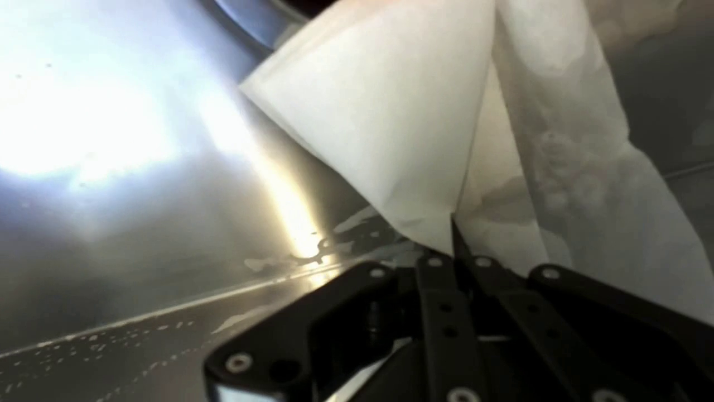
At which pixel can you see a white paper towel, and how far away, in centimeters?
column 412, row 111, 12.6 centimetres
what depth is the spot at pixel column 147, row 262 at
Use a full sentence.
The z-distance from the camera to the spot at pixel column 147, row 262 is 16.9 centimetres.
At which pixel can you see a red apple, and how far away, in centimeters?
There isn't a red apple in this view.
